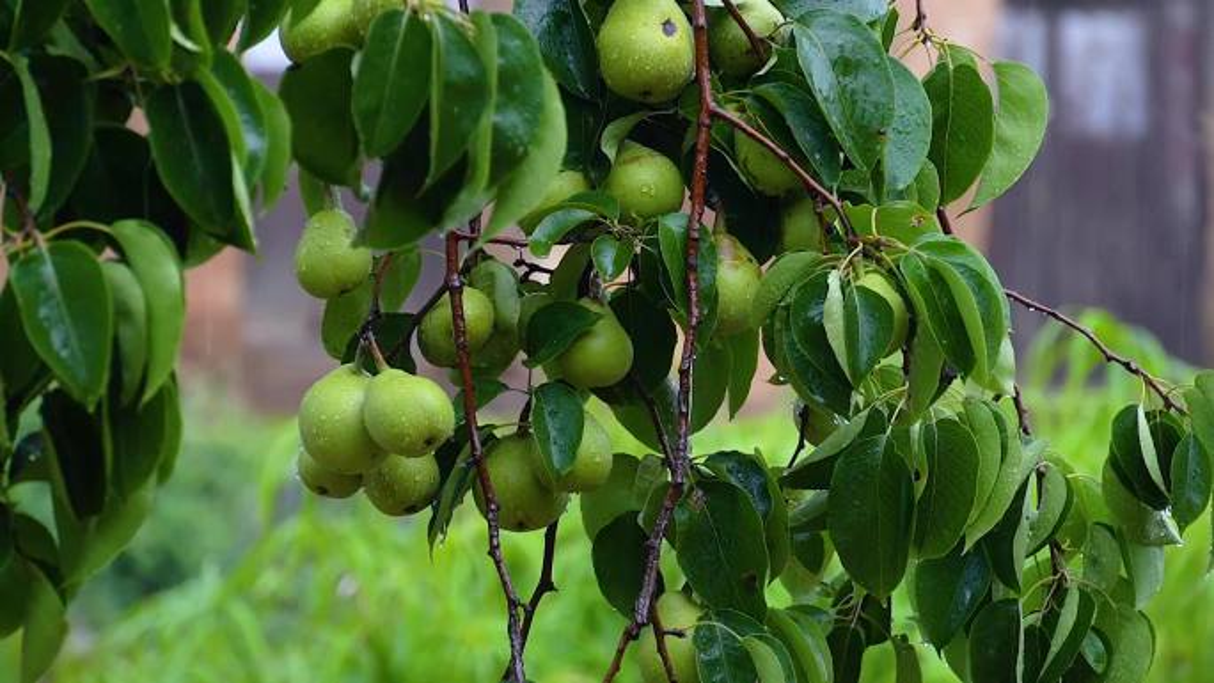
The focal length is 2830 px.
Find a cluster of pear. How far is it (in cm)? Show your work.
Pixel: (375, 437)
Opposite edges: (299, 421), (441, 444)
Apparent size = √((441 - 299)² + (444 - 421)²) = 144 px
Actual size ≈ 7.2 cm
Distance from the camera = focal length · actual size / apparent size = 2830 · 7.2 / 144 = 141.5 cm
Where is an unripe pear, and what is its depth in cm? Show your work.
Pixel: (338, 423)
Opposite edges: (332, 371), (346, 472)
Apparent size = √((346 - 332)² + (472 - 371)²) = 102 px
Actual size ≈ 5.1 cm
Distance from the camera = focal length · actual size / apparent size = 2830 · 5.1 / 102 = 141.5 cm
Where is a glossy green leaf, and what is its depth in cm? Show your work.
Pixel: (157, 293)
Opposite edges: (144, 222), (169, 376)
Apparent size = √((169 - 144)² + (376 - 222)²) = 156 px
Actual size ≈ 6.7 cm
Distance from the camera = focal length · actual size / apparent size = 2830 · 6.7 / 156 = 121.5 cm
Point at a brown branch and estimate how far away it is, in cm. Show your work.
Pixel: (1101, 348)
Opposite edges: (1005, 290), (1182, 408)
Apparent size = √((1182 - 1005)² + (408 - 290)²) = 213 px
Actual size ≈ 11.9 cm
Distance from the camera = focal length · actual size / apparent size = 2830 · 11.9 / 213 = 158.1 cm
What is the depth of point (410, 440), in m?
1.392
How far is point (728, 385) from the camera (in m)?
1.631
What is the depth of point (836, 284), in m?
1.384
